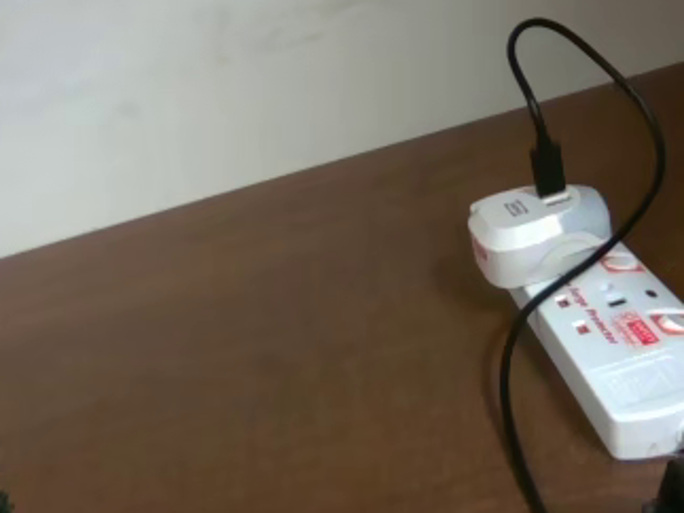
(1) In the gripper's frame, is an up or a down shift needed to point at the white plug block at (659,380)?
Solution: To aim directly at the white plug block at (659,380), the end effector must shift, in its own frame, down.
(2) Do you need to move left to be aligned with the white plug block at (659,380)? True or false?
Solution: False
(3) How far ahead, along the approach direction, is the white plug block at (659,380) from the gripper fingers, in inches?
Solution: The gripper's remaining advance to be level with the white plug block at (659,380) is 6.5 inches.
